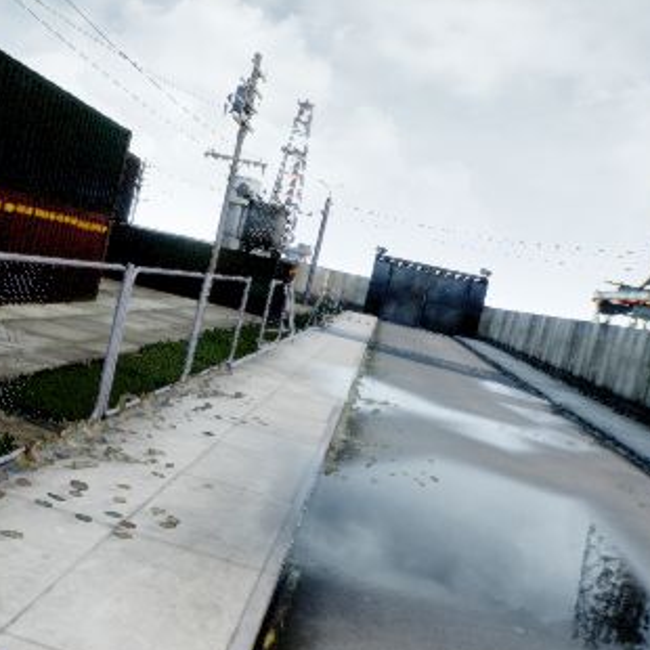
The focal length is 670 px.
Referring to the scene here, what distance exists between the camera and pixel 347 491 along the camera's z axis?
9339 mm

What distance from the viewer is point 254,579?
18.5 ft

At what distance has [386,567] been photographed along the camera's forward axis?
23.4 feet

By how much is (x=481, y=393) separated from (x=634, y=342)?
8070mm

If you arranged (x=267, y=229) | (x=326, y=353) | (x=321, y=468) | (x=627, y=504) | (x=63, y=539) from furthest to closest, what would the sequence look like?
(x=267, y=229), (x=326, y=353), (x=627, y=504), (x=321, y=468), (x=63, y=539)

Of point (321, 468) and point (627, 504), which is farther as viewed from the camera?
point (627, 504)

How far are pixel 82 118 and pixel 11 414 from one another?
12879mm

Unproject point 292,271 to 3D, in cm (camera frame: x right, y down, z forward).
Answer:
(-210, -319, 4036)

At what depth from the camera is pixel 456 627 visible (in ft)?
20.3

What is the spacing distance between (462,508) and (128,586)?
6.02m

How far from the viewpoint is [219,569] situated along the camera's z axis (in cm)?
567

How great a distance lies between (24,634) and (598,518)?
956 centimetres

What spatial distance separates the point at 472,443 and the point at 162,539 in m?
10.2

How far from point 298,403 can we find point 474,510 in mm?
4691

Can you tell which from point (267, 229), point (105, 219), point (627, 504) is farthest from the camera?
point (267, 229)

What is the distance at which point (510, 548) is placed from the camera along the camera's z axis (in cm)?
872

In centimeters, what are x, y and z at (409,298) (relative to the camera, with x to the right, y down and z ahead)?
(813, -254, 6701)

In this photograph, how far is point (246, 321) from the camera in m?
28.7

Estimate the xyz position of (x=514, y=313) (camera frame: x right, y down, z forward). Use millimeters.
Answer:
(14985, -894, 55090)

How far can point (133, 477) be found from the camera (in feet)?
23.8

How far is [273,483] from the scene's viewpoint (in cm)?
827

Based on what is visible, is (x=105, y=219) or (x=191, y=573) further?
(x=105, y=219)
